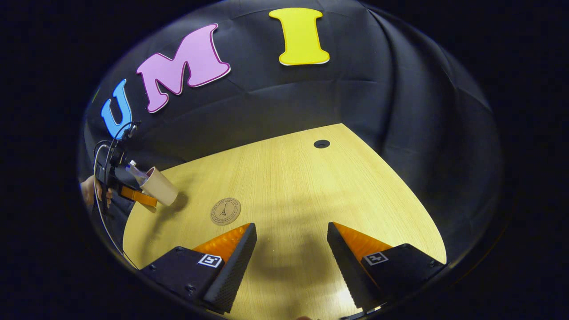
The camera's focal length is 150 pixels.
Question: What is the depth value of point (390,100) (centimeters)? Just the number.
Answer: 39.8

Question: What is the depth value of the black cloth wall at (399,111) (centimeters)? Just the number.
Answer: 38.2

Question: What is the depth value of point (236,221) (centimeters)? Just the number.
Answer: 26.5

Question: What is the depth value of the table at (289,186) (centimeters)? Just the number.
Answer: 32.0

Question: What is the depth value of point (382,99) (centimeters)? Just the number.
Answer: 42.4

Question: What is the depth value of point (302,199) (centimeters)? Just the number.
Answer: 28.2

